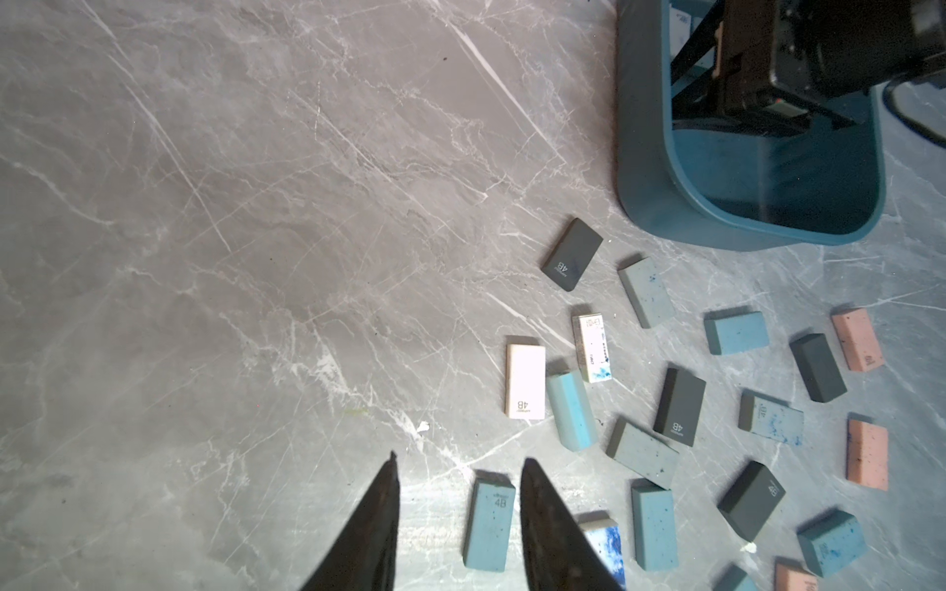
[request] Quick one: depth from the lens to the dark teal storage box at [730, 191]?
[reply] 27.1 cm.
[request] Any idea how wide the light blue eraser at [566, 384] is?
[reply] 2.4 cm.
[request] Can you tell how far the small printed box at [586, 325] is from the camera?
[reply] 22.4 cm.
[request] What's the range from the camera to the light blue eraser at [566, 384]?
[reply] 21.4 cm.
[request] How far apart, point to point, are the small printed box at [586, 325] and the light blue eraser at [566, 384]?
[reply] 4.0 cm.
